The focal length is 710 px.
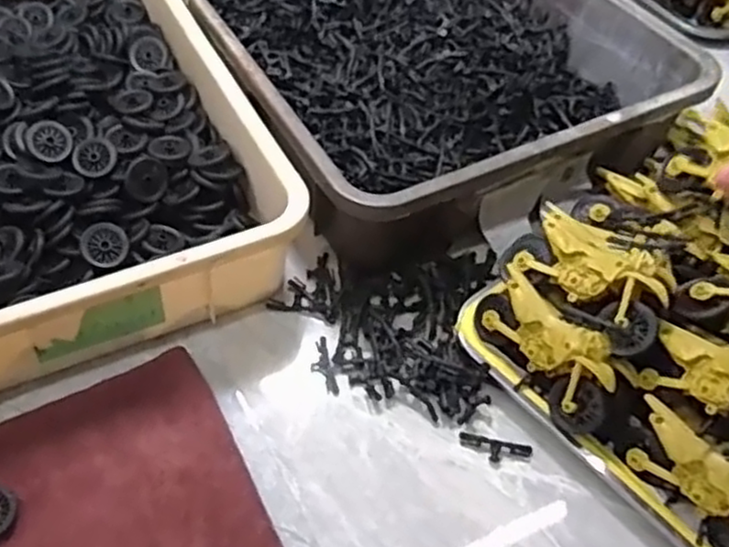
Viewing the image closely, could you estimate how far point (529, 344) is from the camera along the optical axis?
520 mm

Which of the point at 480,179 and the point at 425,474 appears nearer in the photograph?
the point at 425,474

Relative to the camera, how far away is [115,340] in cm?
51.8

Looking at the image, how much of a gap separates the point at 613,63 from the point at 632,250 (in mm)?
295

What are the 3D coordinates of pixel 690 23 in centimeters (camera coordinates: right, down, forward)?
(35.3, -27.6, 85.8)

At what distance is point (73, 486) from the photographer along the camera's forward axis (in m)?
0.46

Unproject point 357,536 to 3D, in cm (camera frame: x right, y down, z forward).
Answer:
(-0.6, 17.3, 46.9)

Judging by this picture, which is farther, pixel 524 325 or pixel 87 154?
pixel 87 154

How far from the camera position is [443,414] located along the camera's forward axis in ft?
1.73

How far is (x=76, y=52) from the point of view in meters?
0.65

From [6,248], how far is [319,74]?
1.114ft

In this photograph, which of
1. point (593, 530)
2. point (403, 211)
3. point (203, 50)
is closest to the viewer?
point (593, 530)

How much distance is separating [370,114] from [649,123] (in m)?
0.23

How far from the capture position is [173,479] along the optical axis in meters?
0.47

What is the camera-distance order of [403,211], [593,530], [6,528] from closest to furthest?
[6,528] < [593,530] < [403,211]

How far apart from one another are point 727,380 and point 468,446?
0.16 metres

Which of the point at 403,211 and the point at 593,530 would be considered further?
the point at 403,211

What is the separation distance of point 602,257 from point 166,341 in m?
0.32

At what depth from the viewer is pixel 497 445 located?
513mm

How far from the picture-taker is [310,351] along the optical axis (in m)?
0.55

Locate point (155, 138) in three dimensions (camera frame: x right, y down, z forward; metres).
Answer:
(-0.185, -0.119, 0.608)

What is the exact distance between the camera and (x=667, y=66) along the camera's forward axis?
2.245ft

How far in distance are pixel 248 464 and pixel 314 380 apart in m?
0.08
